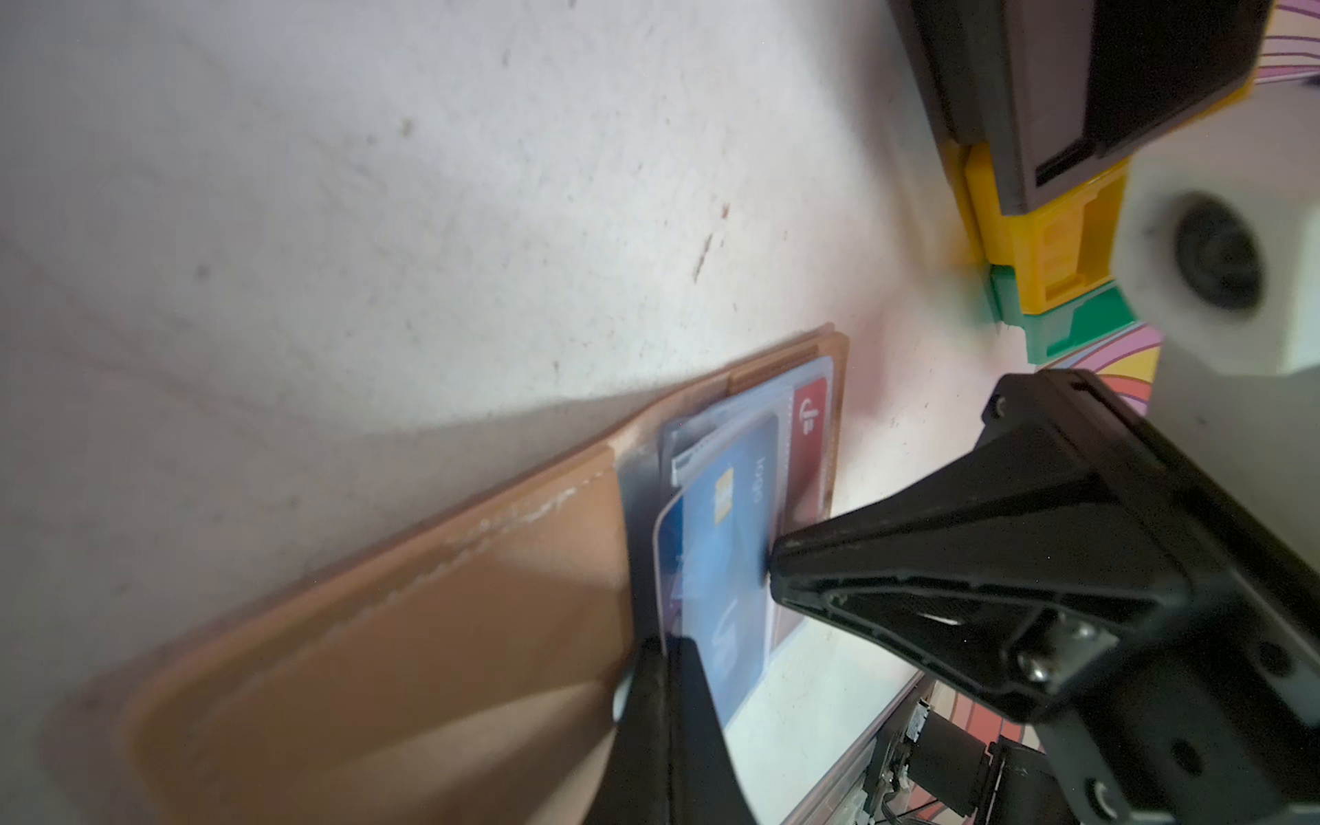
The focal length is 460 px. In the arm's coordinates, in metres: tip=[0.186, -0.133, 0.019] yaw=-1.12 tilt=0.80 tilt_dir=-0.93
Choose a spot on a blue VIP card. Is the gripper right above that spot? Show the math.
Blue VIP card: pixel (712, 528)
Going straight down, the gripper lands at: (610, 629)
Offset right in the image ≈ 0.018 m
Offset up in the image ≈ 0.022 m
Image right, in the arm's axes = (cos(yaw), sin(yaw)) = (cos(-1.12), sin(-1.12)) = (0.436, -0.900)
Image up, in the arm's axes = (-sin(yaw), cos(yaw)) = (0.900, 0.436)
Move = offset right × image right + offset up × image up = 0.018 × (0.436, -0.900) + 0.022 × (0.900, 0.436) = (0.028, -0.007) m
Goal = tip + move = (0.186, -0.133) + (0.028, -0.007) = (0.214, -0.140) m
Distance to move = √(0.028² + (-0.007)²) = 0.029 m
Lined up (within 0.02 m)? 0.029 ≥ 0.02, so no
